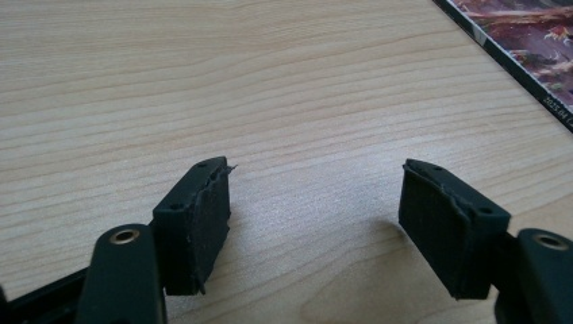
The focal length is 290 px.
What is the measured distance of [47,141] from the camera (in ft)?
0.400

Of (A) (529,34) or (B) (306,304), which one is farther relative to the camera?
(A) (529,34)

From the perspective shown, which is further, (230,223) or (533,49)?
(533,49)

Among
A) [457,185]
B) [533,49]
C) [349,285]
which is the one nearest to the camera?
[457,185]

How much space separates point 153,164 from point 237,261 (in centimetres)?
5.3

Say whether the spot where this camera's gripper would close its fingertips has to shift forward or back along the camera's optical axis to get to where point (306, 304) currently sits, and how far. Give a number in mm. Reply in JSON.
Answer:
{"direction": "back", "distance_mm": 22}

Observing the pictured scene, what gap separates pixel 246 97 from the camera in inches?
5.58

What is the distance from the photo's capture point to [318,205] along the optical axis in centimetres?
11.1

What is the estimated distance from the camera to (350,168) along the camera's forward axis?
12.1 cm

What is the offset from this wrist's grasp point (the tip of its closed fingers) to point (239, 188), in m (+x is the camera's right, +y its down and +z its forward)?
(-0.028, 0.002, 0.000)

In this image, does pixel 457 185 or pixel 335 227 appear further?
pixel 335 227

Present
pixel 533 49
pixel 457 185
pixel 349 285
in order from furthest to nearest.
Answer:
pixel 533 49 > pixel 349 285 > pixel 457 185

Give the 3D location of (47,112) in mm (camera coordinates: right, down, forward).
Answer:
(-107, -23, 131)

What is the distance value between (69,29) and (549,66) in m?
0.268

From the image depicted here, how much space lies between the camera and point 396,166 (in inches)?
4.82

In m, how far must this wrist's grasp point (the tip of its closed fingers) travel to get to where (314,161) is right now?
0.012

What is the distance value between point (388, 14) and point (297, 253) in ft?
0.556

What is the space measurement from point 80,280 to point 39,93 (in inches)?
4.65

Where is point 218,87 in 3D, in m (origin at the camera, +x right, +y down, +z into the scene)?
(-0.034, -0.037, 0.145)

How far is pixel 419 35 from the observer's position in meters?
0.179

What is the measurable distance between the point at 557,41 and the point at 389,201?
16.0 cm

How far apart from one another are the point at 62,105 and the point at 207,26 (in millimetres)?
88

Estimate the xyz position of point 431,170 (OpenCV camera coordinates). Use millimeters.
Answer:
(41, 2, 83)

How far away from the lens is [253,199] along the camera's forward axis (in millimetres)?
111

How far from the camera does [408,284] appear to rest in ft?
0.314

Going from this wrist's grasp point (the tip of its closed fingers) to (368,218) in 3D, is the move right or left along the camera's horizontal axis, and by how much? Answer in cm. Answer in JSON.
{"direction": "right", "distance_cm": 2.1}

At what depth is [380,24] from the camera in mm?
183
